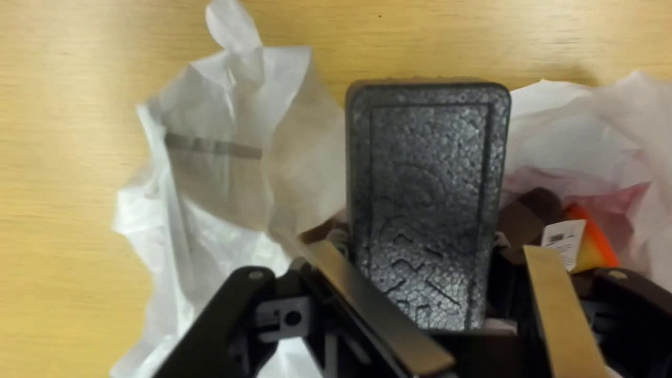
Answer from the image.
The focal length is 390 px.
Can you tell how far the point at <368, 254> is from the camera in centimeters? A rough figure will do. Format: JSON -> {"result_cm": 13}
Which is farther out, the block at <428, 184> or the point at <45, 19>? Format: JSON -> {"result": "point at <45, 19>"}
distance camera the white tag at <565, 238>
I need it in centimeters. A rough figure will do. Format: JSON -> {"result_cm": 27}
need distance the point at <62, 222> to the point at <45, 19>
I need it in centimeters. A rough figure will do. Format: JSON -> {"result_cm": 17}
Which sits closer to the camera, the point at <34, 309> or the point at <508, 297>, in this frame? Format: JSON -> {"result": "point at <508, 297>"}
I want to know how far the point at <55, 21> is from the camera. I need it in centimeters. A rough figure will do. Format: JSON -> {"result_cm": 28}
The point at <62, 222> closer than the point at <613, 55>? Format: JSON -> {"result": false}
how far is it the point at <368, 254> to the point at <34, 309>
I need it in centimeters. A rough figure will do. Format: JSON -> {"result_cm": 41}
